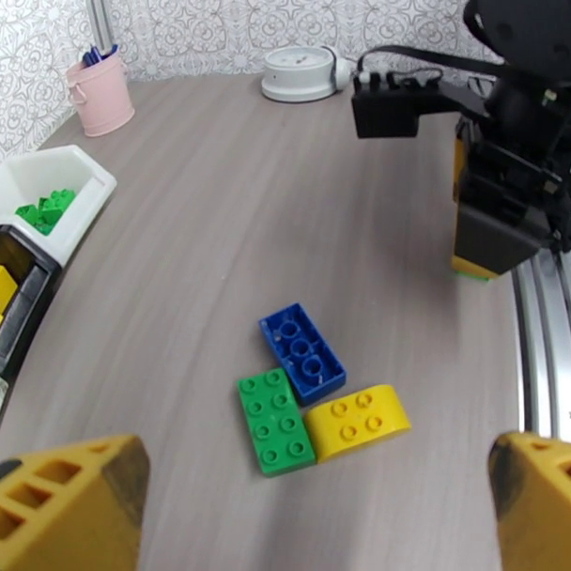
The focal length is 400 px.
Tell me which is farther from the gripper's fingertips, the blue brick near x=314, y=369 or the green brick near x=283, y=447.

blue brick

gripper left of the yellow brick near x=361, y=419?

Yes

